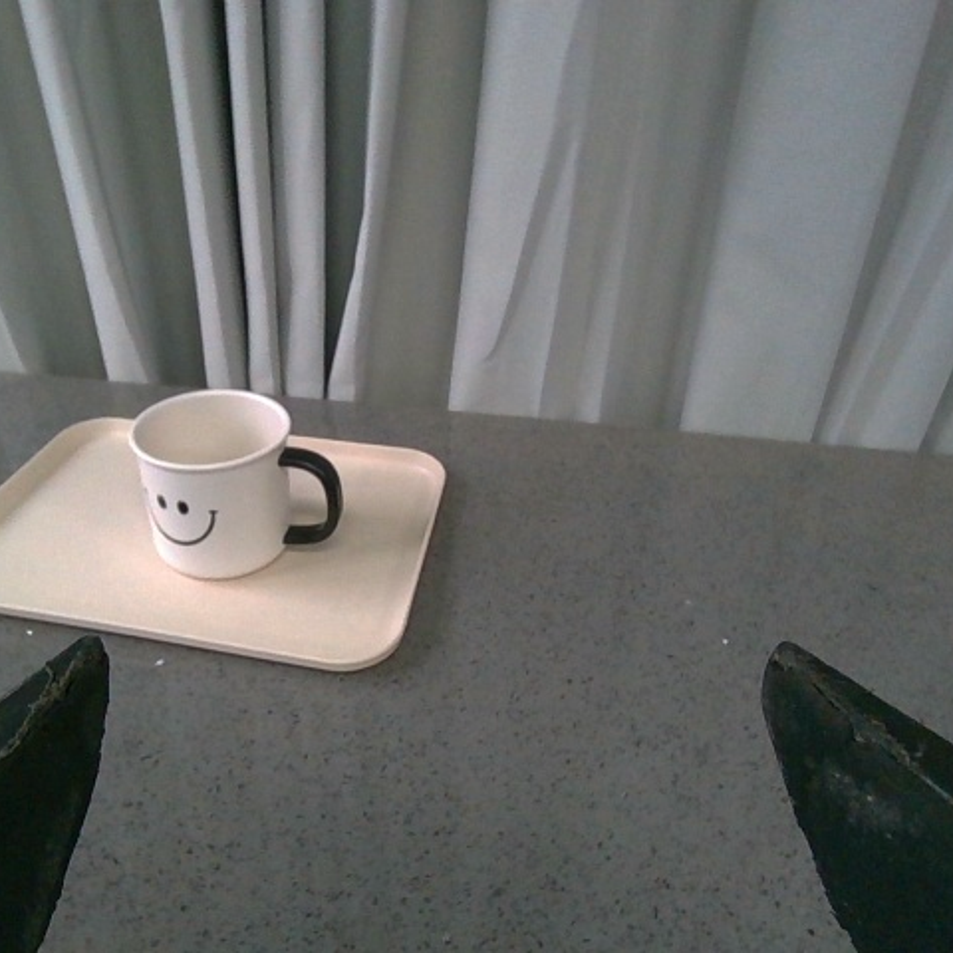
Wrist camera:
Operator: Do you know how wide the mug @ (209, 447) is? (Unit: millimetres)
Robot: roughly 108mm
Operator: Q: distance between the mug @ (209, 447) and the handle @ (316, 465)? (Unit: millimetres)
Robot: roughly 84mm
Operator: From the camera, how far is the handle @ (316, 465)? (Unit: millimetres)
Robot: roughly 463mm
